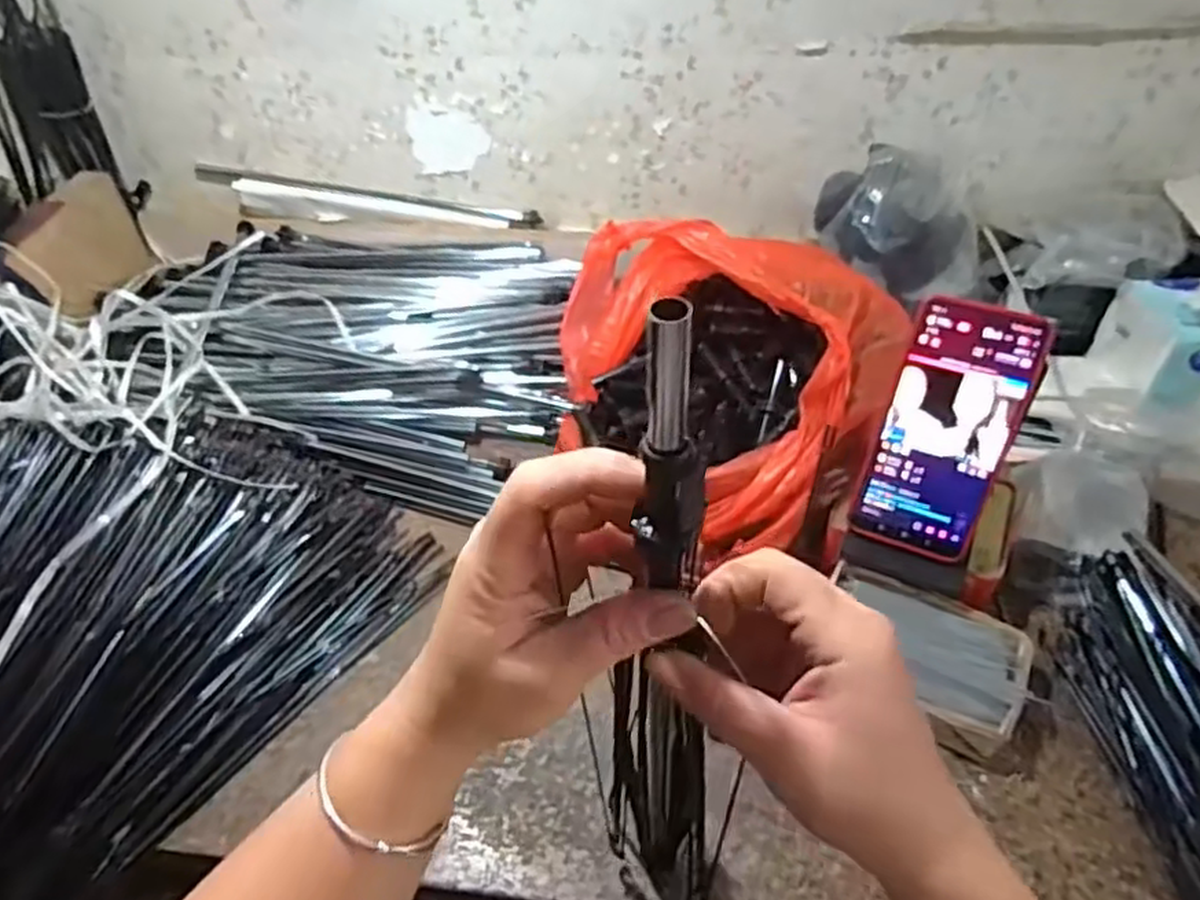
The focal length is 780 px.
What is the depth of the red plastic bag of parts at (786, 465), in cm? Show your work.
Opposite edges: (559, 345), (910, 345)
Actual size across the view ≈ 27.7 cm
Size in the image = 910 - 559 = 351 px
Depth = focal length * actual size / size in the image = 780 * 27.7 / 351 = 61.6 cm
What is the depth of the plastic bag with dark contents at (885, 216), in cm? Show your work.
Opposite edges: (813, 228), (976, 228)
Actual size across the view ≈ 15.1 cm
Size in the image = 976 - 813 = 163 px
Depth = focal length * actual size / size in the image = 780 * 15.1 / 163 = 72.3 cm
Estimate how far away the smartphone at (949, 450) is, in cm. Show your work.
Opposite edges: (996, 306), (908, 557)
Actual size across the view ≈ 17.2 cm
Size in the image = sqrt((996 - 908)^2 + (557 - 306)^2) = 266 px
Depth = focal length * actual size / size in the image = 780 * 17.2 / 266 = 50.4 cm
